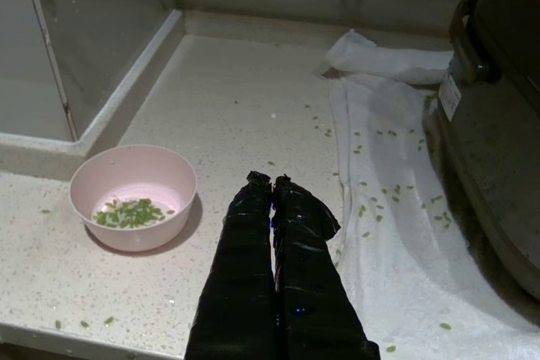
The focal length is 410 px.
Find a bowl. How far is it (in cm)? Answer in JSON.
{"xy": [135, 172], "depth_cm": 44.1}
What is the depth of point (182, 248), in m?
0.402
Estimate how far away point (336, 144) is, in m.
0.523
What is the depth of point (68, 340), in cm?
34.2
